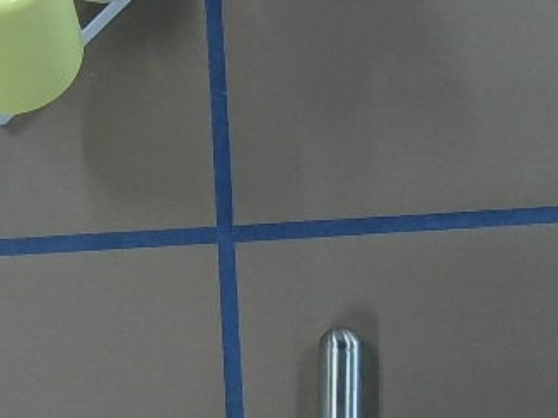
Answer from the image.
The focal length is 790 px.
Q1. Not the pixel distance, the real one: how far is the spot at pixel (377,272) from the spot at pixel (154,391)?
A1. 0.144m

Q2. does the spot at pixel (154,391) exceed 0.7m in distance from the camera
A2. no

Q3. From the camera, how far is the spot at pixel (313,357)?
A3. 0.448m

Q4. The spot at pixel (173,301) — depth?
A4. 0.453m

